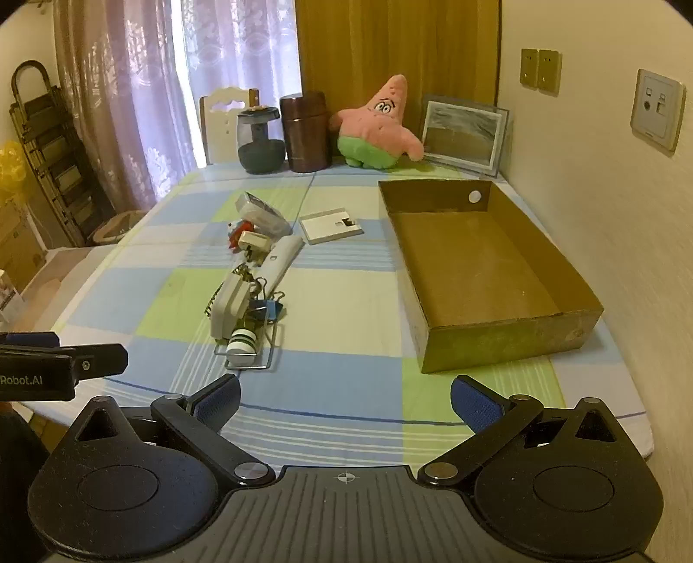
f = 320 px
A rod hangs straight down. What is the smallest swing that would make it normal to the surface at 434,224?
1 deg.
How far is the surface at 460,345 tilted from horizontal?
89 deg.
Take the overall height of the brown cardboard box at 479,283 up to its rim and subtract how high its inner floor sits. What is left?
0.064 m.
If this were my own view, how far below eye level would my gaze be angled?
40 deg.
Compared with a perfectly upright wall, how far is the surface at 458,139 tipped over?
14 deg.
